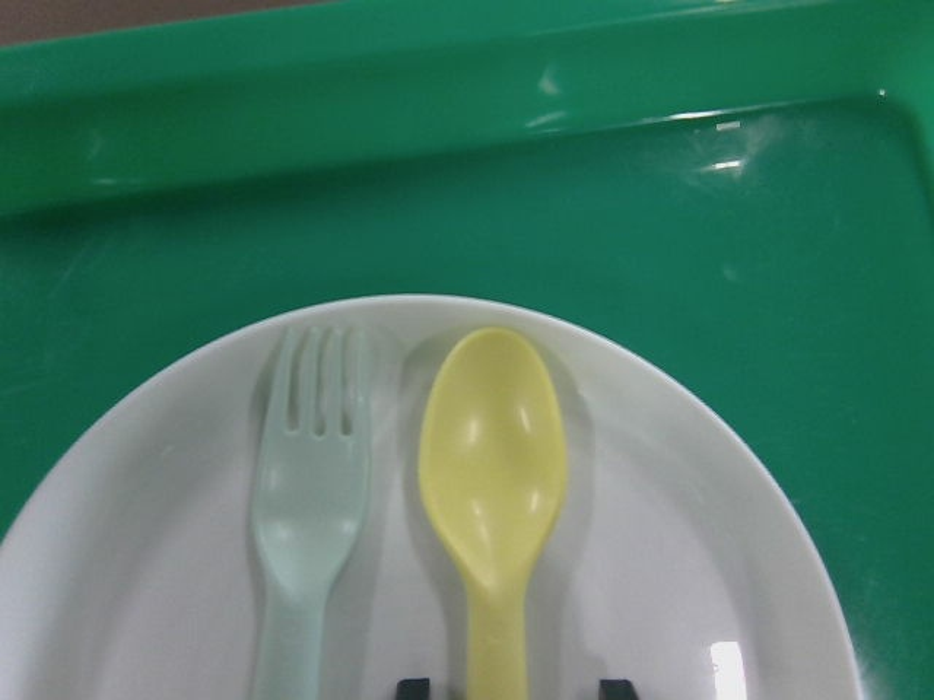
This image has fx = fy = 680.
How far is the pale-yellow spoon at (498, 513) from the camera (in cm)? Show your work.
Physical size: about 2.9 cm
Endpoints: (426, 513), (559, 513)
Apparent size = 559 - 426 = 133 px
Distance from the camera = focal length * physical size / apparent size = 680 * 2.9 / 133 = 14.8 cm
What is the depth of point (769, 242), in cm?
17.2
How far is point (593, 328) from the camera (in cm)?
16.8
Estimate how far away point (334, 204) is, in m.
0.168
